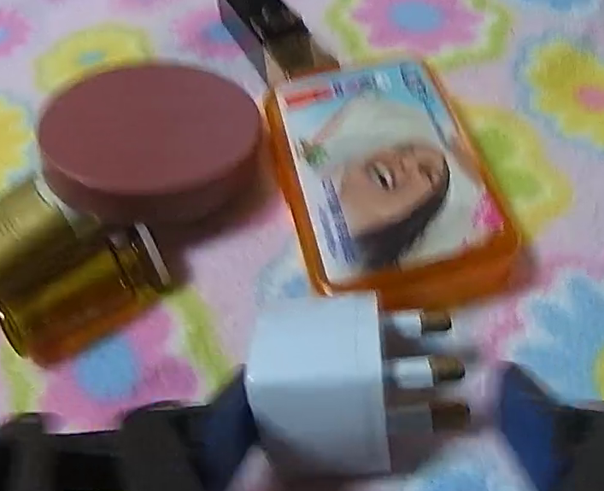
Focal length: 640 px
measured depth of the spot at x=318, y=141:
188 mm
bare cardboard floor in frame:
no
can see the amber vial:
yes
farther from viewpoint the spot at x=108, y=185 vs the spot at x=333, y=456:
the spot at x=108, y=185
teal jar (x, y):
not in this picture
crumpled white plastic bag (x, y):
no crumpled white plastic bag in view
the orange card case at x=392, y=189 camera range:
174 mm
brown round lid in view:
yes
